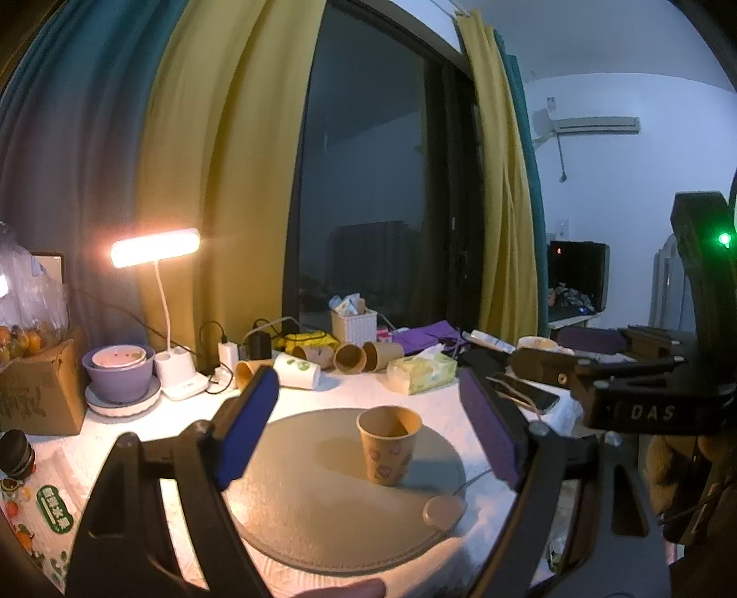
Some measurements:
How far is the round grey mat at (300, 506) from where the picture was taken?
240 millimetres.
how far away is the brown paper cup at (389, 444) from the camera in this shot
260 millimetres.
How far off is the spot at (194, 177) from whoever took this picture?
447 millimetres.
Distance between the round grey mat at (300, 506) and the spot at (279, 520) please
32 millimetres.
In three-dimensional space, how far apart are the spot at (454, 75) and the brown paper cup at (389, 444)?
1698 millimetres.
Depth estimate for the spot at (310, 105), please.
707 millimetres.
